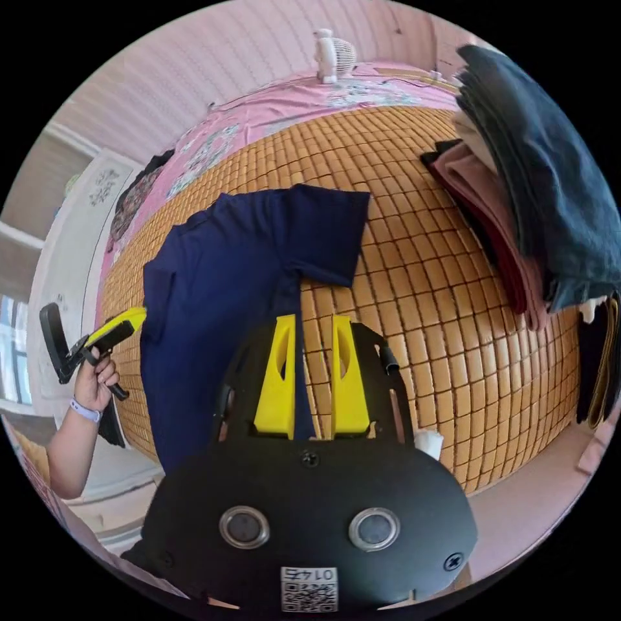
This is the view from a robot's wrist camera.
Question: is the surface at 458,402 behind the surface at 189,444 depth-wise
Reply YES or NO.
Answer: NO.

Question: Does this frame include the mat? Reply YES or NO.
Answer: YES.

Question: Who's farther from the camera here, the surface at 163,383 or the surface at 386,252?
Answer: The surface at 163,383.

